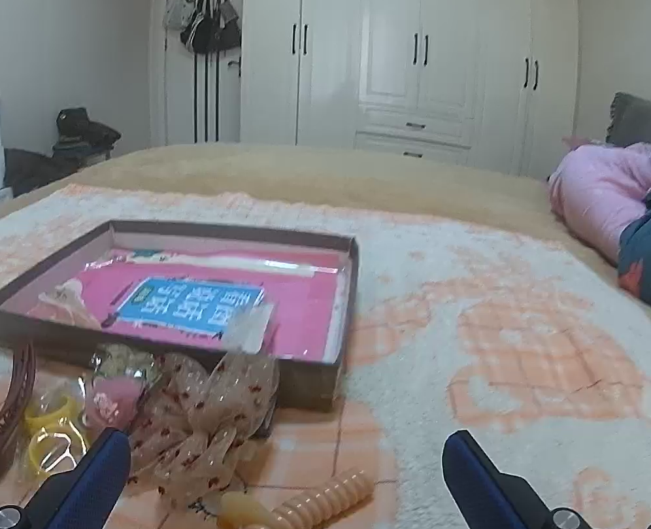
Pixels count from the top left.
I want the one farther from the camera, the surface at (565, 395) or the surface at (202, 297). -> the surface at (202, 297)
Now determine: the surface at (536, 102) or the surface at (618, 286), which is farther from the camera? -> the surface at (536, 102)
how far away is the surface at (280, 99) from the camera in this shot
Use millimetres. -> 2584 millimetres
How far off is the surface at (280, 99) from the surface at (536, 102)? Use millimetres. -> 1781 millimetres
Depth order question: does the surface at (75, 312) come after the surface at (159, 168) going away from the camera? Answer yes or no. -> no
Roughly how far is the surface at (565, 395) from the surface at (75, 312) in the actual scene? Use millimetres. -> 387 millimetres
